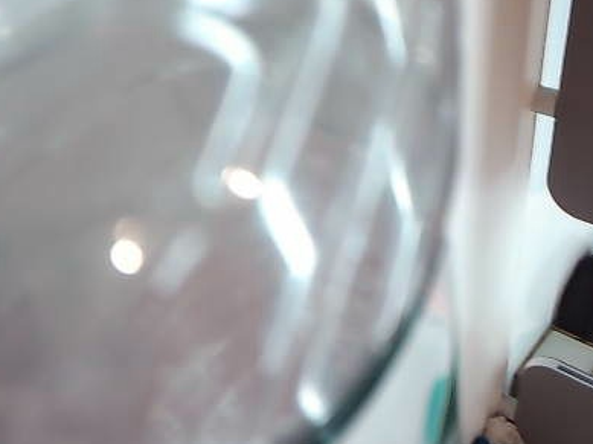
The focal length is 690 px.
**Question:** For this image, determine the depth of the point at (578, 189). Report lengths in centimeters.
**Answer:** 58.7 centimeters

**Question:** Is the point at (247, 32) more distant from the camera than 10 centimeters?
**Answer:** yes

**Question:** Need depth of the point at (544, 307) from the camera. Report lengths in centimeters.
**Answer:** 84.2 centimeters

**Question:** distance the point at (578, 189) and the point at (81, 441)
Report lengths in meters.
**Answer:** 0.460 meters

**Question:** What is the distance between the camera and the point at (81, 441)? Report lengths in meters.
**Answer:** 0.284 meters

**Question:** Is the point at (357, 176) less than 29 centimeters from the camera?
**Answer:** no

